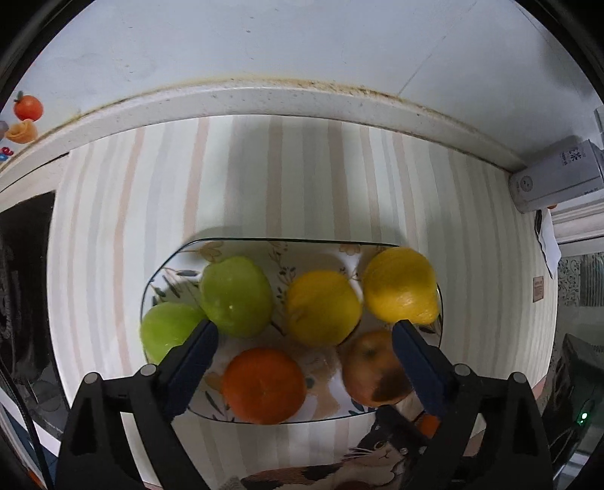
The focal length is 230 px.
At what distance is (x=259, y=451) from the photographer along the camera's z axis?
18.0 cm

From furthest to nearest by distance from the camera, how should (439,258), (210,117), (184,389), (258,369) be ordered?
(439,258)
(210,117)
(258,369)
(184,389)

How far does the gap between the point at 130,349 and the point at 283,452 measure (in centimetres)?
19.4

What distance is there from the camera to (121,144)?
0.607 ft

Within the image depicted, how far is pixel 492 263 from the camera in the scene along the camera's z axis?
0.833 ft

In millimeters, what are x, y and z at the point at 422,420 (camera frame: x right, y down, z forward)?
(150, 207, 210)

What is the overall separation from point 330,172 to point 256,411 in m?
0.22

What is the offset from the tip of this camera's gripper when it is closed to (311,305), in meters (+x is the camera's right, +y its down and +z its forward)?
(0.005, -0.003, 0.017)

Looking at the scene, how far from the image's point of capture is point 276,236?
207 millimetres

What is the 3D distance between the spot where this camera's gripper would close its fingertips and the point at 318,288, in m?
0.03

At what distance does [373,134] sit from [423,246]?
0.464 ft

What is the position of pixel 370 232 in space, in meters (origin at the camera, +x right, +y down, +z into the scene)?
(0.066, -0.023, 0.223)

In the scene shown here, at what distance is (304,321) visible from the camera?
0.15 meters

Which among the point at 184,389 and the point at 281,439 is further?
the point at 281,439

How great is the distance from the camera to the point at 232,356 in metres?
0.18

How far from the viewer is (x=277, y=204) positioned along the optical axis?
210 millimetres

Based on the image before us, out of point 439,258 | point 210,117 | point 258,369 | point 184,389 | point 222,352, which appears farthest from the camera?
point 439,258

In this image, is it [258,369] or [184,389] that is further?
[258,369]

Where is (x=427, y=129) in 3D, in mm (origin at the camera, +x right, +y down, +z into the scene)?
(158, -162, 232)

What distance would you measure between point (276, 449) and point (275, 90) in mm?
369

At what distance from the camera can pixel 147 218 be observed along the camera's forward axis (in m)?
0.19

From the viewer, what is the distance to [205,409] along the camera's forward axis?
15.5 centimetres

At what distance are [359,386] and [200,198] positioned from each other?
0.684 ft

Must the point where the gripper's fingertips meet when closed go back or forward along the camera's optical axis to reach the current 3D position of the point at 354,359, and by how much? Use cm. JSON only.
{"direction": "forward", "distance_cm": 2.2}

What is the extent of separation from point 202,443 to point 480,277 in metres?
0.40

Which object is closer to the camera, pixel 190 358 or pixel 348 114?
pixel 190 358

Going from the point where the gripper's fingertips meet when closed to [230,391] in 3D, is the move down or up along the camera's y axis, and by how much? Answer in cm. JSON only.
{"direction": "down", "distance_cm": 6.1}
